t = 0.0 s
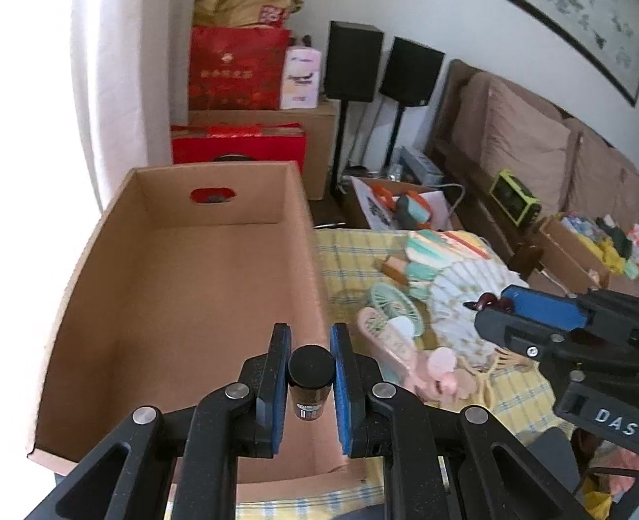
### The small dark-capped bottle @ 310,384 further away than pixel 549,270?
no

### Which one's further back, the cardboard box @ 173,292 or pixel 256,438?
cardboard box @ 173,292

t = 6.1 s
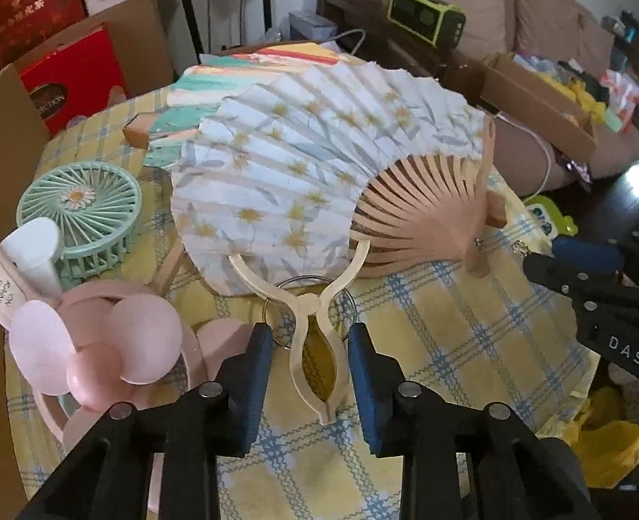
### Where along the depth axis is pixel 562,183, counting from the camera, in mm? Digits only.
607

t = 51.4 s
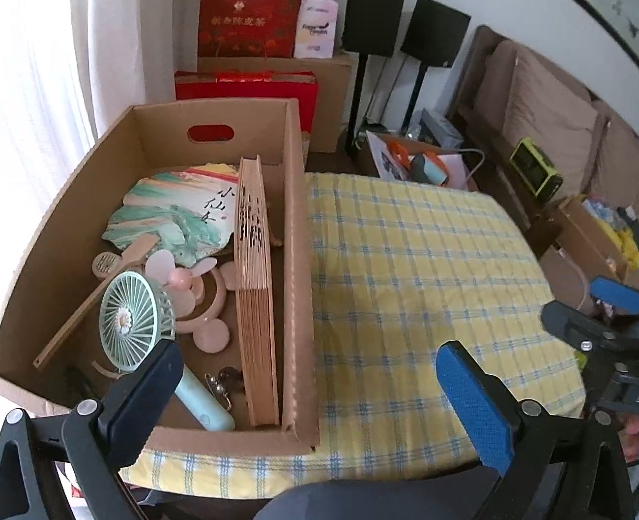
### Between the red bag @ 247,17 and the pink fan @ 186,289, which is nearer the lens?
pink fan

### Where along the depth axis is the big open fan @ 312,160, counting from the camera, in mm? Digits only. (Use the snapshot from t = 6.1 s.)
164

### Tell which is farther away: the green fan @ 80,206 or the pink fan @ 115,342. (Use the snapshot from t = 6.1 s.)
green fan

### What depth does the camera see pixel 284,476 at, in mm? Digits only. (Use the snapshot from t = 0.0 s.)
224

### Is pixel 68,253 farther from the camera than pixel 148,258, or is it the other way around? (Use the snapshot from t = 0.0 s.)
pixel 148,258

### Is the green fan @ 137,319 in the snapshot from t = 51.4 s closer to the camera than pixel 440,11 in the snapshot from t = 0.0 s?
yes

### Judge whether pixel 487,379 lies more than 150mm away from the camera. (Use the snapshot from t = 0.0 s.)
yes

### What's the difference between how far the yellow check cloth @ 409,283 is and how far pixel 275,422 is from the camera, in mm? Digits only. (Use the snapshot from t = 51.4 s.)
120

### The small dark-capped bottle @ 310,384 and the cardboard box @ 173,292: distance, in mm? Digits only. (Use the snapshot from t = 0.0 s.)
319

